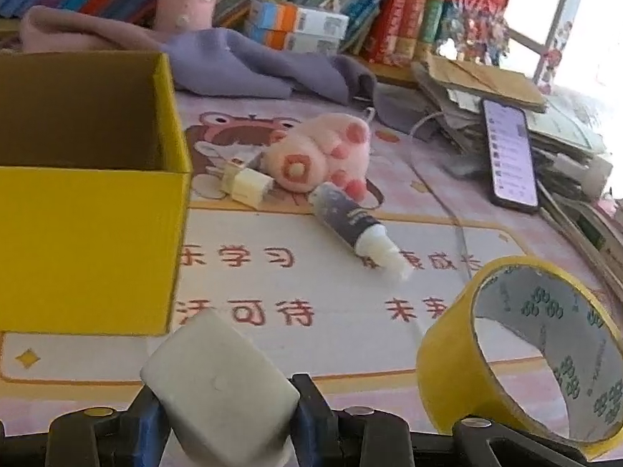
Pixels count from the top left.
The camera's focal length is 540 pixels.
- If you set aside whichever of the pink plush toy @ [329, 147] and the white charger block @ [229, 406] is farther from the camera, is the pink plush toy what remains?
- No
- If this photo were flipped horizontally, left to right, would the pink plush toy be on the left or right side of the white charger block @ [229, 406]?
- Left
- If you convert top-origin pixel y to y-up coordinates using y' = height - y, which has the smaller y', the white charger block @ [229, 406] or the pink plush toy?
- The white charger block
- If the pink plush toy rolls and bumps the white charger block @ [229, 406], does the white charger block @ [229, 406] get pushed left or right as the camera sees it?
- Left
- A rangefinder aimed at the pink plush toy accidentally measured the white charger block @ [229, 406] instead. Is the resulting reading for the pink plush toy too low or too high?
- Too low
